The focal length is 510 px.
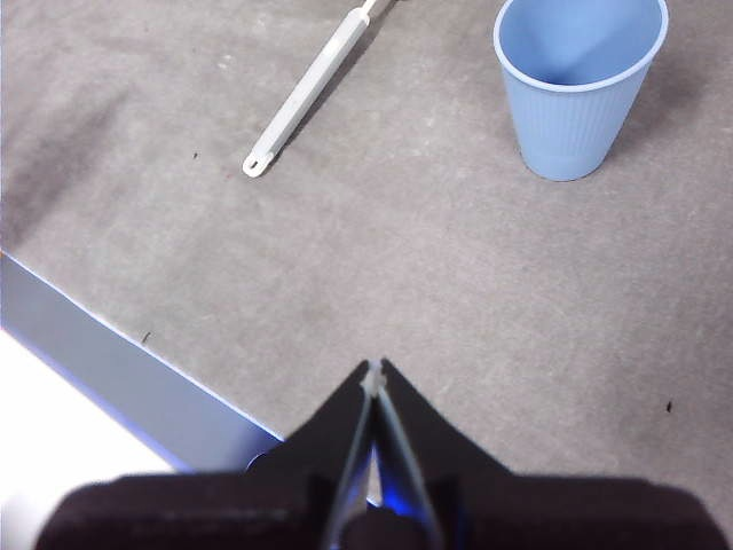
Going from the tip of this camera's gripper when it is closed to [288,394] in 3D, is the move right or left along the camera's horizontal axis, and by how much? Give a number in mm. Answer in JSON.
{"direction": "left", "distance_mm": 58}

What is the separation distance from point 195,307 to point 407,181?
183mm

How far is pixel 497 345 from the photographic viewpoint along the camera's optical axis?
1.050 feet

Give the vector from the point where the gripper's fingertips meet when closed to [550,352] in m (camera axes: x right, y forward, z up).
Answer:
(0.105, 0.177, -0.022)

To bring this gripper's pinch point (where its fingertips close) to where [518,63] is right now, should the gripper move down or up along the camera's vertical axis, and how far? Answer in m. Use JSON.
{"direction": "up", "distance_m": 0.144}

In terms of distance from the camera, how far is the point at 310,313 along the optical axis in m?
0.360

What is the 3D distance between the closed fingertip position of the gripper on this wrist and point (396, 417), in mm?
36

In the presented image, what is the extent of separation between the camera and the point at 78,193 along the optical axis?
45.6cm

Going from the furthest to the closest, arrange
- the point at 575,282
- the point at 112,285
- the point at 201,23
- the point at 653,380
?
the point at 201,23, the point at 112,285, the point at 575,282, the point at 653,380

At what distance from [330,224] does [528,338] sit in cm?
16.2

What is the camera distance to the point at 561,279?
325mm

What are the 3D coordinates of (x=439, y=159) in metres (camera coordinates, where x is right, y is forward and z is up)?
(0.047, 0.379, 0.083)

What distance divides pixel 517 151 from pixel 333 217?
13.9 cm

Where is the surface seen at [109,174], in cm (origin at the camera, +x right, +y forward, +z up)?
(-23.3, 45.5, 8.6)

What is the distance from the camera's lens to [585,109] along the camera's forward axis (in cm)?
26.2

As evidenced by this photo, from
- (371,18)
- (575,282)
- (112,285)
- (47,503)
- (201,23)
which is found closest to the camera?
(575,282)

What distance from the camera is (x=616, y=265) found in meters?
0.320

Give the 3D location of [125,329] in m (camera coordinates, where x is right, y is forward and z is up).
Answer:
(-0.189, 0.392, -0.043)

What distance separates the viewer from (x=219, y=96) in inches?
17.98

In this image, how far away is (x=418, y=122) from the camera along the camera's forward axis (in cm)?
39.6

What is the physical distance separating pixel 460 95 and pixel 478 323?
180mm

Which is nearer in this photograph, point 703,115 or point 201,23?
point 703,115

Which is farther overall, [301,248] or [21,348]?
[21,348]

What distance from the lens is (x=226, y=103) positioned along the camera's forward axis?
0.452 metres

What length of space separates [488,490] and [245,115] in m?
0.434

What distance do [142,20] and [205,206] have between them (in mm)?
247
